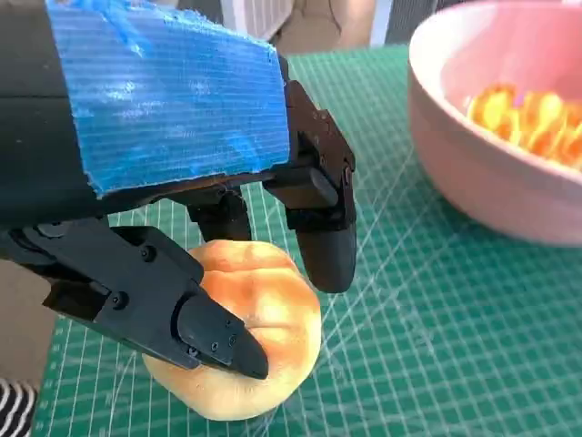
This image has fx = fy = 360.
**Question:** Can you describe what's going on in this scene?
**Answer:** A black robotic hand with a patch of blue tape is reaching over a round, golden-brown item that looks like a bread bun. It sits on a green gridded mat, and a pink bowl with something orange and yellow inside stands to the right.

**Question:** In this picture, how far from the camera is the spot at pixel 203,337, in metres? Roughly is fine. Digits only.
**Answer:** 0.09

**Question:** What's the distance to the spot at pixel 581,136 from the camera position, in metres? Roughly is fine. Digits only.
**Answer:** 0.23

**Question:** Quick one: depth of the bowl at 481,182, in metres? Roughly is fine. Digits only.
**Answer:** 0.18

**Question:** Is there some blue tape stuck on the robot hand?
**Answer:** Yes, there is.

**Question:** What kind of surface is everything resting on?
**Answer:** A green mat with a grid pattern

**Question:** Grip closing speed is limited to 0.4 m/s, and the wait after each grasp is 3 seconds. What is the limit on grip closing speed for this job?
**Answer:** 0.4 m/s

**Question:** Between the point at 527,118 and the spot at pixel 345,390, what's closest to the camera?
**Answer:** spot at pixel 345,390

